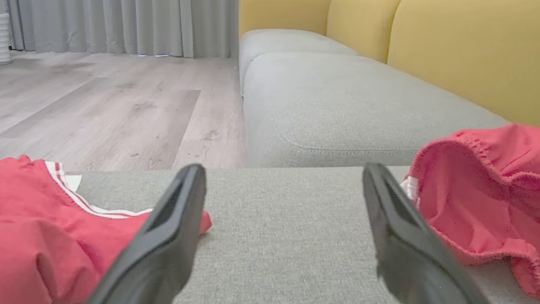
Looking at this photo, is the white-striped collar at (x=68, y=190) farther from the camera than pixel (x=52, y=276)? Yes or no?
yes
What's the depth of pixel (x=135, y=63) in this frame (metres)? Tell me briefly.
Looking through the camera, pixel (x=135, y=63) is about 3.186 m away.
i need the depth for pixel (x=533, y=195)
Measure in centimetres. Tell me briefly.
The estimated depth of pixel (x=533, y=195) from the camera is 29.9 cm.
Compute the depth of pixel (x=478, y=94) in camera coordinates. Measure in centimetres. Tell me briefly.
The depth of pixel (x=478, y=94) is 105.9 cm.
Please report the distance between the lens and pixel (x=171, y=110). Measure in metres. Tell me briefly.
The range from the camera to pixel (x=171, y=110) is 2.032 m.
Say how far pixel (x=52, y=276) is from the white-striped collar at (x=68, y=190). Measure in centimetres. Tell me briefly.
Measured in 3D, the distance from pixel (x=52, y=276) to the white-striped collar at (x=68, y=190) is 15.0 cm.
